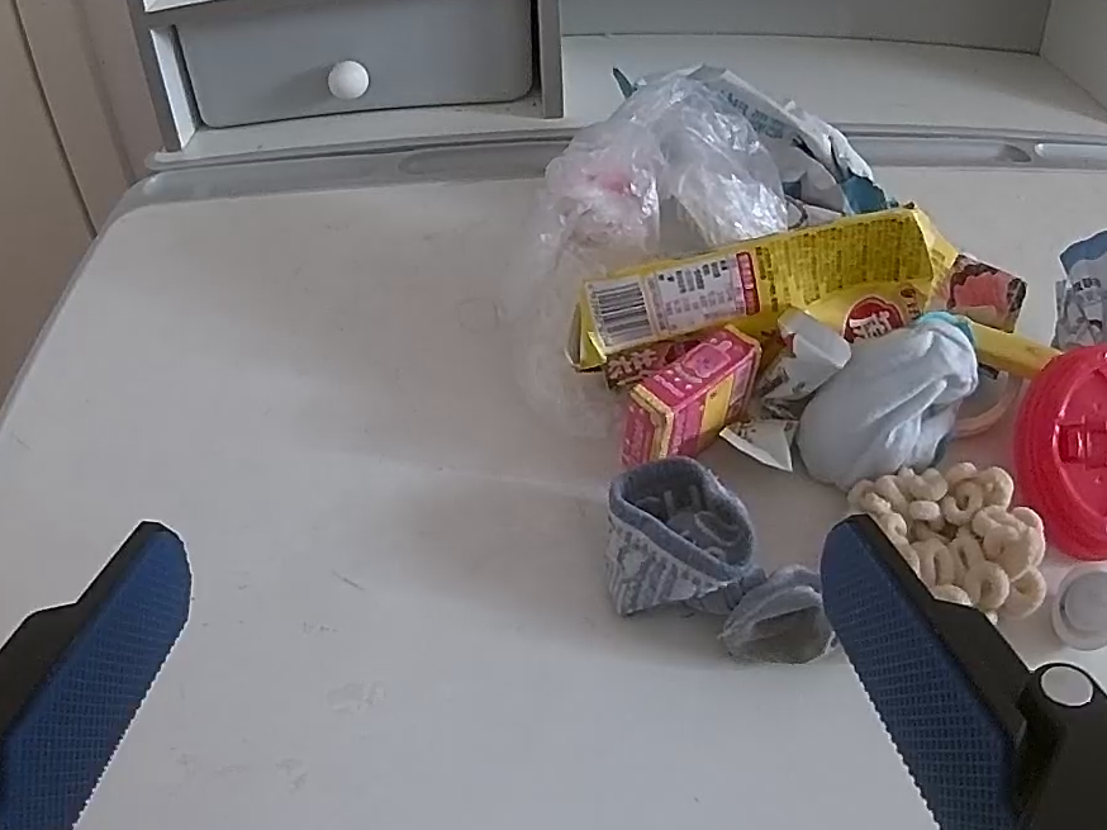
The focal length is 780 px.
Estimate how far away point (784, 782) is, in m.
0.183
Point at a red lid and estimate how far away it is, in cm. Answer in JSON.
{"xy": [1105, 450], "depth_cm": 21.6}
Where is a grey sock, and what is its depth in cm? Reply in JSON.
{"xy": [684, 551], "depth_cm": 21.6}
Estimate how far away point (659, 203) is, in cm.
28.8
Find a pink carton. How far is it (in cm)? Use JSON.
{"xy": [690, 393], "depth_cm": 24.9}
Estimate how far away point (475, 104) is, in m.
0.496
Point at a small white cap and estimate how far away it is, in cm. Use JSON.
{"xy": [1092, 605], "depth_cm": 18.9}
